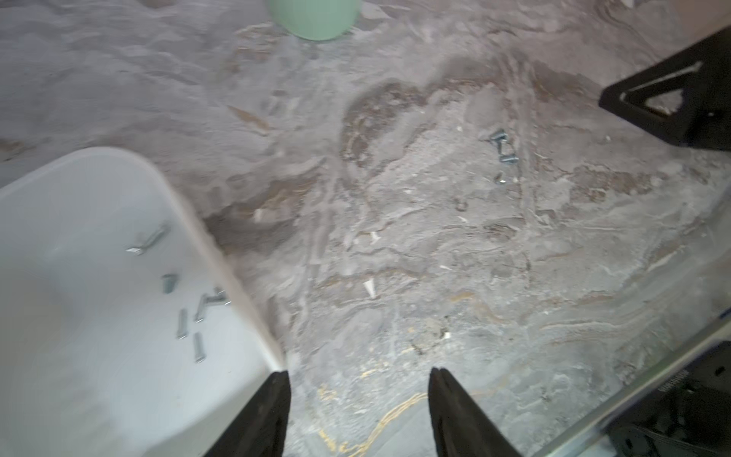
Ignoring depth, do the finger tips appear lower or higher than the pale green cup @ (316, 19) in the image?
lower
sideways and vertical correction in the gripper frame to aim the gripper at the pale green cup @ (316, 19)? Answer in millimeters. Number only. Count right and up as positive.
-43, 150
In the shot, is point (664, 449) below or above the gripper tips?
below
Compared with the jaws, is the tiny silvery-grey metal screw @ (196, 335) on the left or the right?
left
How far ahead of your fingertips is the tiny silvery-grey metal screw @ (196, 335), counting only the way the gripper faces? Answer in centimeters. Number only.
10.5
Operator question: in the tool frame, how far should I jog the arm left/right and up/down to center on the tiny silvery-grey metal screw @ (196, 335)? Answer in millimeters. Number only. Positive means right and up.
-146, -93
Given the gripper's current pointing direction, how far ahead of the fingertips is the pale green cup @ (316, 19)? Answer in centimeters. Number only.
25.3
